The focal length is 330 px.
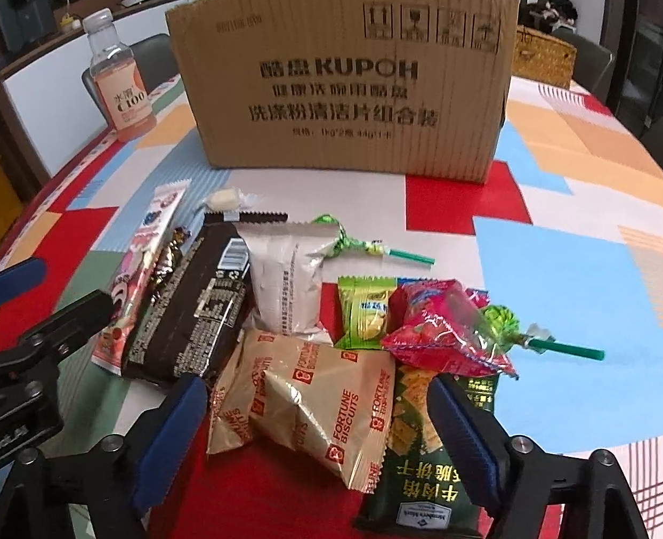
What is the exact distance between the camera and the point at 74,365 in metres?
0.160

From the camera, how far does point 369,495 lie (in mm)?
110

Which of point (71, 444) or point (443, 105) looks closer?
point (71, 444)

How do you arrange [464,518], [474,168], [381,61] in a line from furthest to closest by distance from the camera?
1. [474,168]
2. [381,61]
3. [464,518]

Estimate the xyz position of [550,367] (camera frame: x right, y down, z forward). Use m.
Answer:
(0.119, 0.051, 0.143)

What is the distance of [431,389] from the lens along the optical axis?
0.341ft

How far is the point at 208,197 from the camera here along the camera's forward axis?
240mm

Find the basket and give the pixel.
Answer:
[544,58]

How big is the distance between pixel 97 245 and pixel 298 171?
0.186 m

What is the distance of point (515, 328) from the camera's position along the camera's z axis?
137mm

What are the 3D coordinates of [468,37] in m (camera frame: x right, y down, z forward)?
(0.083, -0.140, 0.149)

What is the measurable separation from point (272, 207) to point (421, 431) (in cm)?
18.0

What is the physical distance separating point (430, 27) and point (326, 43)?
66mm

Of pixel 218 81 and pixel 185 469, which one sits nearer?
pixel 185 469

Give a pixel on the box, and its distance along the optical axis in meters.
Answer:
(344, 88), 0.197 meters

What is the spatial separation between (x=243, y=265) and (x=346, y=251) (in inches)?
2.48

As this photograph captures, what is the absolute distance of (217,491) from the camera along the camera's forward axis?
0.385 ft

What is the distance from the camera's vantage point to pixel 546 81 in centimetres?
44.8

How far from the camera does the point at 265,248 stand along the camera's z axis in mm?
147
